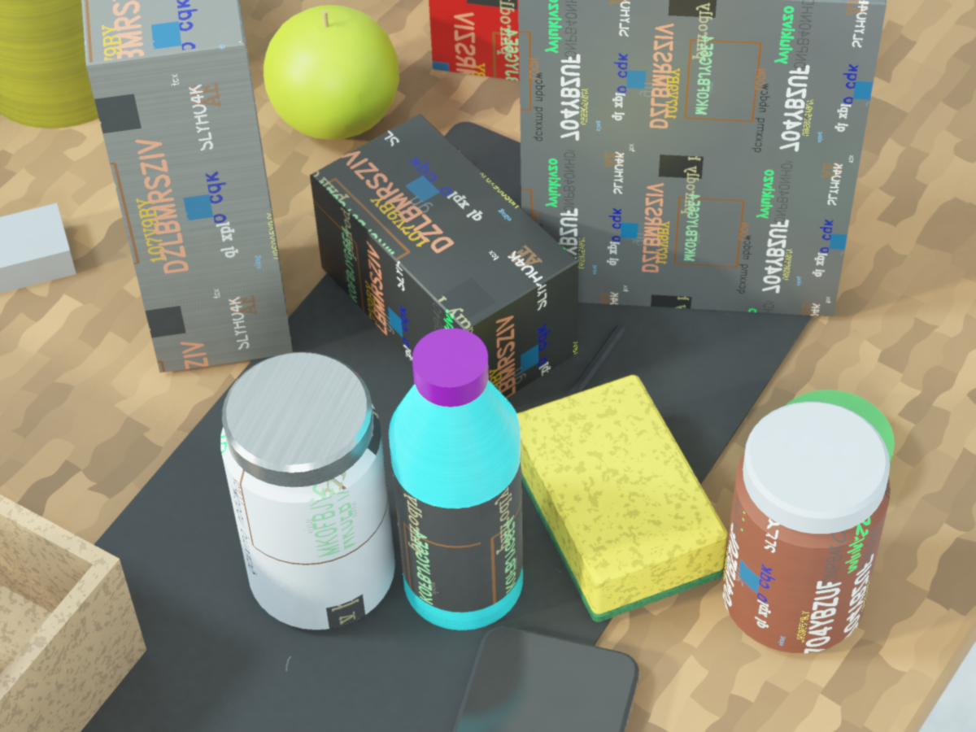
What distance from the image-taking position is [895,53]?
1163mm

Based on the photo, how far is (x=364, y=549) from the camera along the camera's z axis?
89.8cm

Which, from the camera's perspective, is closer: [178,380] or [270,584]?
[270,584]

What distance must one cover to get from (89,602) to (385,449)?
186 millimetres

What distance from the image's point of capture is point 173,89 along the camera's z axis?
0.88 meters

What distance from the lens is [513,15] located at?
3.668ft

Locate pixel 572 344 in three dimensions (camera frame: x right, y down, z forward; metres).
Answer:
(0.041, -0.011, 1.022)

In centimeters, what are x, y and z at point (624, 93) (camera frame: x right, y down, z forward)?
(6.1, -12.2, 93.4)

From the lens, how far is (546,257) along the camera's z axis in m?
0.98

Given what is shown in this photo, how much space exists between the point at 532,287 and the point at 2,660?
0.29m

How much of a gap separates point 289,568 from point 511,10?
1.211 feet

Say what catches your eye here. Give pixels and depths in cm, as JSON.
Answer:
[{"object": "jar", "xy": [805, 526], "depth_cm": 84.7}, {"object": "bottle", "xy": [457, 485], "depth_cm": 84.7}]

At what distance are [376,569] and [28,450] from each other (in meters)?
0.20

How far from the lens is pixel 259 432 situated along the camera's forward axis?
33.44 inches

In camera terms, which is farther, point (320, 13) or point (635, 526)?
point (320, 13)

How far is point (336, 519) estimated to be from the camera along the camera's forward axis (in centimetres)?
86.7

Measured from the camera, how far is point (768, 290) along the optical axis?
103.1 centimetres
